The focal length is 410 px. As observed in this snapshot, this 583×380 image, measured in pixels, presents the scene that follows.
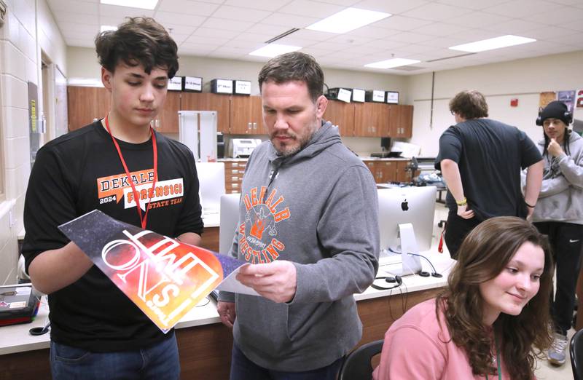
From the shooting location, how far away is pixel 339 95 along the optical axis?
28.9 ft

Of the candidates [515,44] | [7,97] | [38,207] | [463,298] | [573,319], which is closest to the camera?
[38,207]

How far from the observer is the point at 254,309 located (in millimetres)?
1190

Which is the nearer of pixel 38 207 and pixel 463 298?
pixel 38 207

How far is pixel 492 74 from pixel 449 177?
21.1 ft

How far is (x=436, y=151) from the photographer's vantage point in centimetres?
916

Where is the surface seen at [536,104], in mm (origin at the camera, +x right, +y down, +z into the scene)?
(4309, -1504, 7172)

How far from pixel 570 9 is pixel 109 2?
5.13 m

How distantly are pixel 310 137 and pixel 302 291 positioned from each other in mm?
488

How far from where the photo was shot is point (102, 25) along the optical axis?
18.7ft

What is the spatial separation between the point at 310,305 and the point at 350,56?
23.4 ft

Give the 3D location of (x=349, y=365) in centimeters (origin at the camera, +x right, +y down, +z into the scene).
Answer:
(17, 52, 120)

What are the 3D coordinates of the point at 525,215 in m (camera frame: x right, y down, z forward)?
(1.58, 0.17, 2.74)

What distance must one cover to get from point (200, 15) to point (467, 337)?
16.3ft

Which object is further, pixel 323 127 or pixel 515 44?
pixel 515 44

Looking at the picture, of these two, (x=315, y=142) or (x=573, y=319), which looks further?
(x=573, y=319)

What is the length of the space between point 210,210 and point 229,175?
4.22 metres

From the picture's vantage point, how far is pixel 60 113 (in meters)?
5.91

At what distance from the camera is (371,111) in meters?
9.31

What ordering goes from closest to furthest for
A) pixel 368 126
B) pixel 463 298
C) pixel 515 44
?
pixel 463 298
pixel 515 44
pixel 368 126

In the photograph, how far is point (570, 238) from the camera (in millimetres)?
2742

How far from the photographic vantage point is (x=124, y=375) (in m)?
1.01

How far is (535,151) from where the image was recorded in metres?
2.62
